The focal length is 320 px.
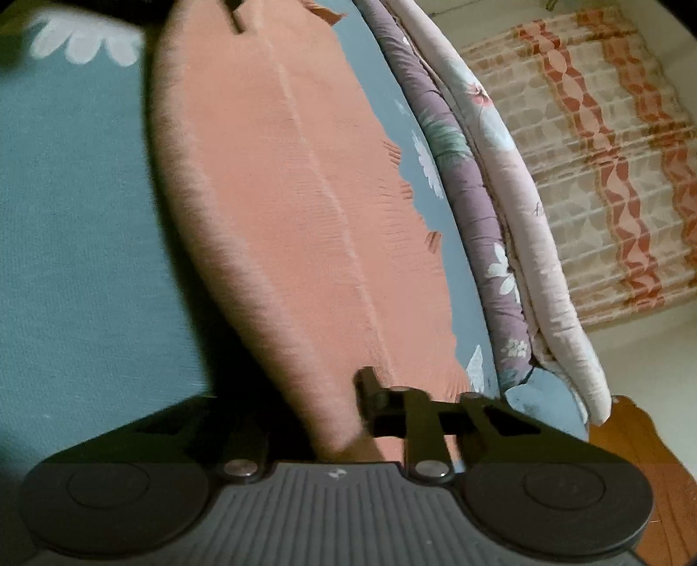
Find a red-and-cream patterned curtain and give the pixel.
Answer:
(610, 174)

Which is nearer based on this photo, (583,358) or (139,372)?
(139,372)

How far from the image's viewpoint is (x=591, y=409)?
58.4 cm

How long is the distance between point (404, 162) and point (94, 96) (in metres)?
0.453

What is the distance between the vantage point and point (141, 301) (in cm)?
10.4

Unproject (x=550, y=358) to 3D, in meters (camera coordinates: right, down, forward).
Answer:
(0.506, 0.140, 0.645)

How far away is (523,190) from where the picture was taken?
626 millimetres

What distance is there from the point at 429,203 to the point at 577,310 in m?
1.922

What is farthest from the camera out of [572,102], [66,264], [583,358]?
[572,102]

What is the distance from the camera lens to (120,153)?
10.3 cm

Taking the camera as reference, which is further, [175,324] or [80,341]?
[175,324]

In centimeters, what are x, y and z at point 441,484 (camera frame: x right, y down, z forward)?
(2.0, 3.5, 5.3)

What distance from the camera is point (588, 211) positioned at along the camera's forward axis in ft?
5.303

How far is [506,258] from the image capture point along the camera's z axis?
67.7 cm

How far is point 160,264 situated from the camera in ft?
0.370

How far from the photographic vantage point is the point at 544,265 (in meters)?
0.626

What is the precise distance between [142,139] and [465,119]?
775 millimetres

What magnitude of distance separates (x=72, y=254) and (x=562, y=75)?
2.679 meters
